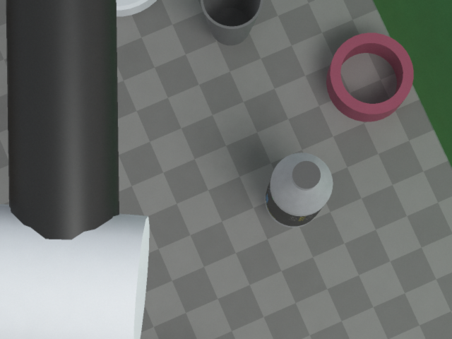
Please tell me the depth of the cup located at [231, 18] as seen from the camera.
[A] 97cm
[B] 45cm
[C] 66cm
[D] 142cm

D

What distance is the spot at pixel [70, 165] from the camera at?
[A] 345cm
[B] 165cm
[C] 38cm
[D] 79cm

D

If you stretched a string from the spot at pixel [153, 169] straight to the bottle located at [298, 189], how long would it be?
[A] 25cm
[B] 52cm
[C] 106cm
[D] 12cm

A

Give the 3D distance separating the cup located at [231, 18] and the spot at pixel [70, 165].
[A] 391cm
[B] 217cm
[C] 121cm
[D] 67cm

D

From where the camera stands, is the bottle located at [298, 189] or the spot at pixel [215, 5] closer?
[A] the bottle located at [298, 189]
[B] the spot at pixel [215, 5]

A

